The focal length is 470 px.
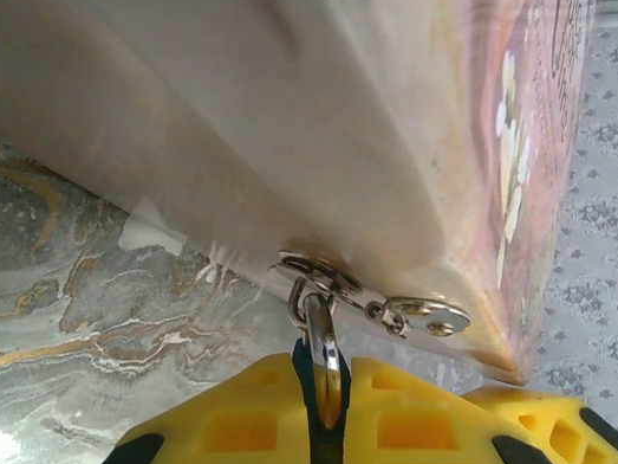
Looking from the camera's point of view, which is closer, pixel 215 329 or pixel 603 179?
pixel 215 329

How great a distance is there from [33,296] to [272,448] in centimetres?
7.0

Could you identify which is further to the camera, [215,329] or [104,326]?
[215,329]

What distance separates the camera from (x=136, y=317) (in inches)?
5.11

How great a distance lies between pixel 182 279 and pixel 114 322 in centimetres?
2.4

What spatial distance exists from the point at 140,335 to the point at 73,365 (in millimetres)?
19

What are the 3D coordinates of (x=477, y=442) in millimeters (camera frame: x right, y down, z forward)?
(22, 28, 62)

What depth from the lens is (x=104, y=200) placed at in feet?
0.38

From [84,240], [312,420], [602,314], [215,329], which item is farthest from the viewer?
[602,314]

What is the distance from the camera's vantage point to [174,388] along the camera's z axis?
0.485ft

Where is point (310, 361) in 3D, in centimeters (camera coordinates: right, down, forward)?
(0.0, 2.4, 8.7)

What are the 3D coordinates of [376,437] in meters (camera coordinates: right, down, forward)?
(0.009, 0.028, 0.065)

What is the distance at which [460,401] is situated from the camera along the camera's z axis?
0.07m

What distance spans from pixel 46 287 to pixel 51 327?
0.01 m

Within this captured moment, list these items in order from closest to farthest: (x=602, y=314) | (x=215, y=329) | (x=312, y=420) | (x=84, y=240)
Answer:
(x=312, y=420), (x=84, y=240), (x=215, y=329), (x=602, y=314)

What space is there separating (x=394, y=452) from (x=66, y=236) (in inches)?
3.43

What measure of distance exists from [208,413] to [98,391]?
0.225 ft

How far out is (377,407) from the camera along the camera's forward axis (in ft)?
0.23

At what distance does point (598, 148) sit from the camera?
0.64 metres

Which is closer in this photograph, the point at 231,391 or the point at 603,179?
the point at 231,391

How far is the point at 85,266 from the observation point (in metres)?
0.11

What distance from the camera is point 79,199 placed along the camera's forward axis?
10.9 centimetres

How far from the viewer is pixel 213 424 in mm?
70
